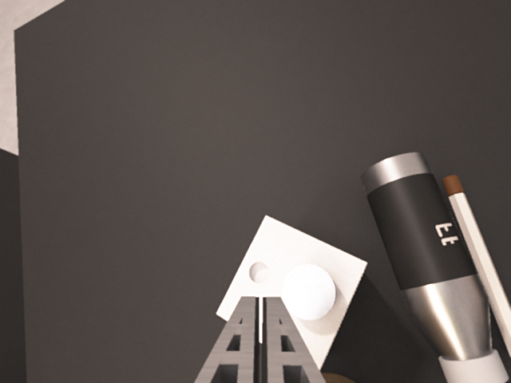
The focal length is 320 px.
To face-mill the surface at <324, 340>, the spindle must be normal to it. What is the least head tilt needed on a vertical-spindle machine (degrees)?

~0°.

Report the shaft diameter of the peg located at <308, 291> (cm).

~2.6 centimetres.

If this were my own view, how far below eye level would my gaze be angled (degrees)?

~66°.

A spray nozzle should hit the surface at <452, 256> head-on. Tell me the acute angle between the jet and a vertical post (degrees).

~21°.

